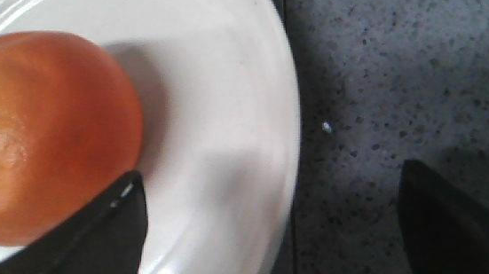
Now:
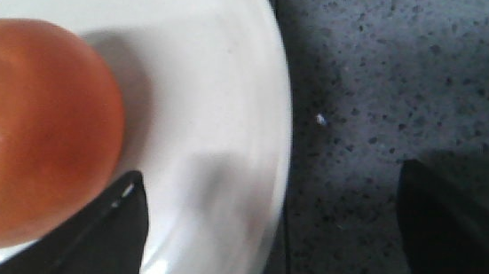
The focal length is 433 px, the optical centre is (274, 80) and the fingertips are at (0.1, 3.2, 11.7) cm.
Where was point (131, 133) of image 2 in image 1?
[149, 138]
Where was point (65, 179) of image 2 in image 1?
[89, 180]
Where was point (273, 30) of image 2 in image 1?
[283, 43]
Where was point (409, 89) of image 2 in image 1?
[409, 99]
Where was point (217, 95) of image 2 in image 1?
[229, 103]
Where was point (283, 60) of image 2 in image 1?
[293, 71]
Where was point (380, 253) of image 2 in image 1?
[382, 252]
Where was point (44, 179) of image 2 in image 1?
[70, 180]
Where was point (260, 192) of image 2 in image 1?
[270, 193]
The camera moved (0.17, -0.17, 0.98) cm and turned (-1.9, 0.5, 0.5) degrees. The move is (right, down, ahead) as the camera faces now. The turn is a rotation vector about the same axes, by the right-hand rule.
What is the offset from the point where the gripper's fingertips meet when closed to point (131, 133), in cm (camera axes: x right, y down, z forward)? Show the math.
Same point in image 1: (149, 138)
Lens distortion: small, but the parallax is too slight for a reliable depth
Depth ≈ 15.5 cm
Right of the camera = (x − centre x) × depth ÷ focal length = (131 − 274) × 15.5 ÷ 433 = -5.1 cm
Down from the camera = (y − centre y) × depth ÷ focal length = (133 − 80) × 15.5 ÷ 433 = 1.9 cm
From the fingertips = (right, down, depth) − fingertips = (-5.1, 1.9, 15.5) − (0.1, 3.2, 11.7) = (-5.2, -1.3, 3.8) cm
Would closing now pinch that exact spot? no
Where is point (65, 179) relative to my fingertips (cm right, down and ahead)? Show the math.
Same point in image 1: (89, 180)
Lens distortion: small
Corrected for the turn = (89, 180) rotated by (1.9, -0.5, -0.5) degrees = (87, 167)
Parallax in x = 87 − 65 = 22 px
Pixels from centre = 87 − 274 = -187 px
Depth = (focal length × move right − pixels from centre × move ahead) ÷ parallax = (433 × 0.17 − (-187) × 0.98) ÷ 22 = (73.61 − (-183.26)) ÷ 22 = 256.87 ÷ 22 = 11.7 cm
Right of the camera = (x − centre x) × depth ÷ focal length = (65 − 274) × 11.7 ÷ 433 = -5.6 cm
Down from the camera = (y − centre y) × depth ÷ focal length = (179 − 80) × 11.7 ÷ 433 = 2.7 cm
From the fingertips = (right, down, depth) − fingertips = (-5.6, 2.7, 11.7) − (0.1, 3.2, 11.7) = (-5.7, -0.5, 0.0) cm
Would closing now pinch that exact spot? no
